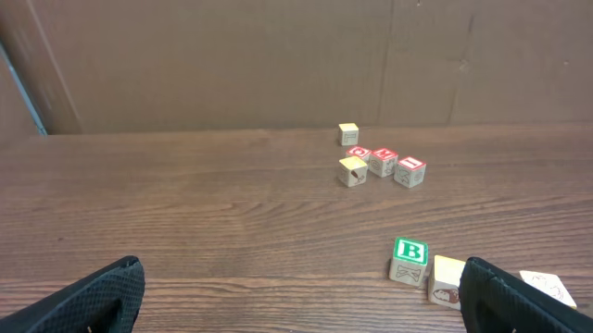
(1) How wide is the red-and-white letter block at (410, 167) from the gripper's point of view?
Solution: Probably around 4.1 centimeters.
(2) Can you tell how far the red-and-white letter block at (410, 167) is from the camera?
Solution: 40.9 centimeters, roughly.
